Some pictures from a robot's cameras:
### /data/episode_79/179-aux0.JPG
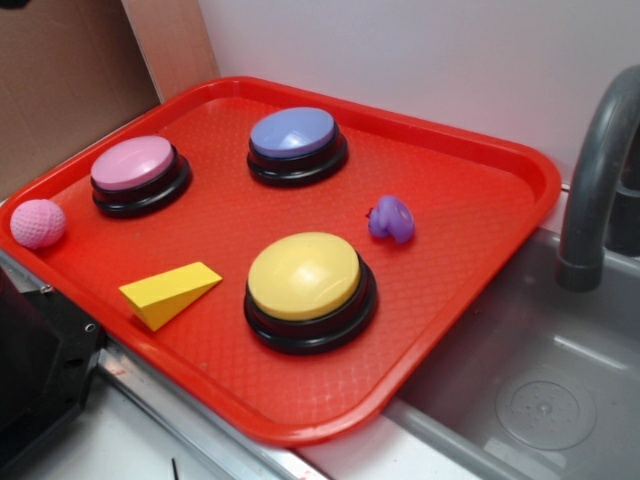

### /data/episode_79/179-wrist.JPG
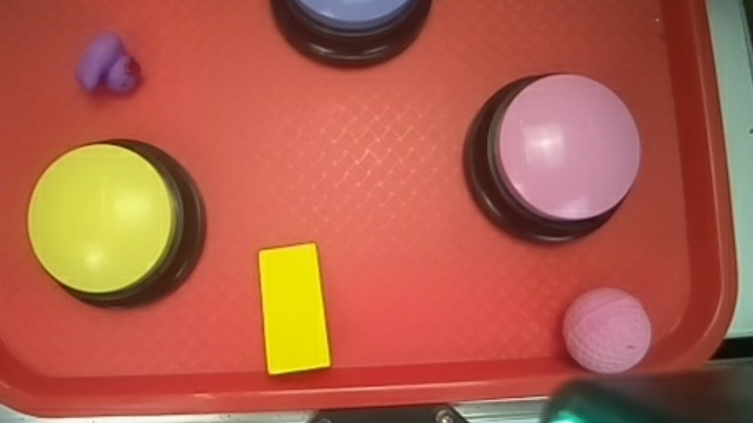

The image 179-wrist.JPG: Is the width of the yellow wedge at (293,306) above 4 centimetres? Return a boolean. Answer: false
